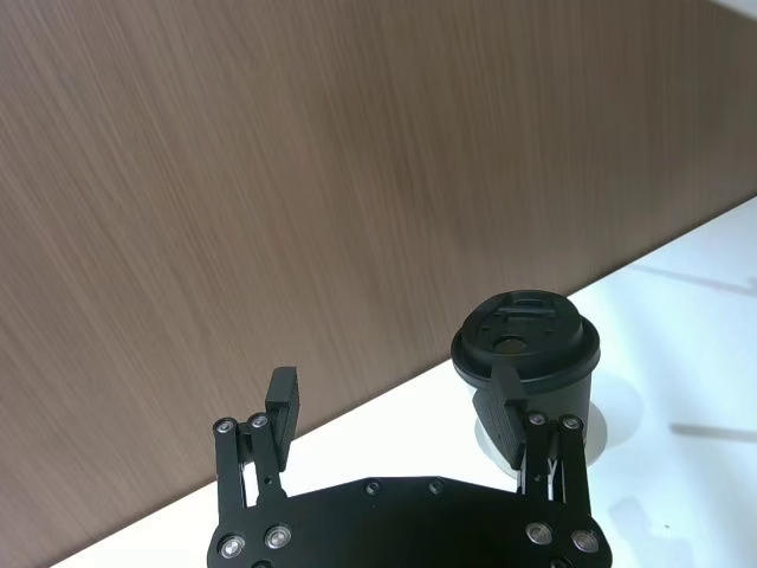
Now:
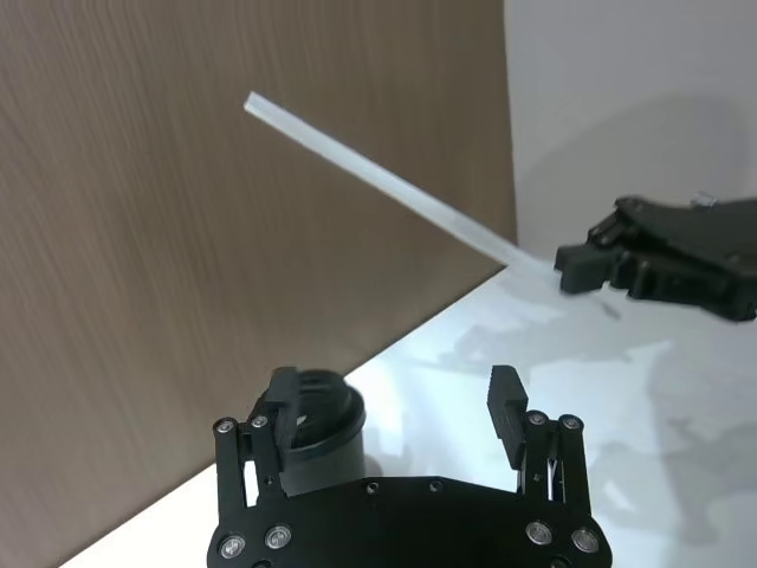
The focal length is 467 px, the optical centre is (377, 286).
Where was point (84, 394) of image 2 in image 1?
[293, 298]
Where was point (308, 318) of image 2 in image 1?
[516, 236]
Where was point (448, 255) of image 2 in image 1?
[698, 164]
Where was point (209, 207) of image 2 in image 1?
[415, 102]
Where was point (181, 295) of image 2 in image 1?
[383, 202]
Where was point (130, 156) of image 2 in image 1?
[335, 44]
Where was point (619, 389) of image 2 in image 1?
out of view
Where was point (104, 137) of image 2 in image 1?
[309, 24]
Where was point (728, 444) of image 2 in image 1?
out of view
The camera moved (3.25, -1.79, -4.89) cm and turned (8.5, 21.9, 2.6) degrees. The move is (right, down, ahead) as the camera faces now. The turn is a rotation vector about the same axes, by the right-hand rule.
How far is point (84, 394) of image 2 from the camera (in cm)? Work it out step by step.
In image 1: (293, 298)
Lens distortion: small
With the camera's turn undone = (293, 298) rotated by (-8.5, -21.9, -2.6) degrees = (83, 386)
Disparity in y = 386 − 394 = -8 px, too small to triangulate
Depth by eye ≈ 37.0 cm
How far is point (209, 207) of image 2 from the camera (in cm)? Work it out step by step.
In image 1: (415, 102)
Lens distortion: small
With the camera's turn undone = (415, 102) rotated by (-8.5, -21.9, -2.6) degrees = (227, 175)
Disparity in y = 175 − 207 = -32 px
Pixels from centre = 175 − 286 = -111 px
Depth = (focal length × move down − pixels from centre × move ahead) ÷ disparity = (467 × (-1.79) − (-111) × (-4.89)) ÷ (-32) = (-835.93 − 542.79) ÷ (-32) = -1378.72 ÷ (-32) = 43.1 cm
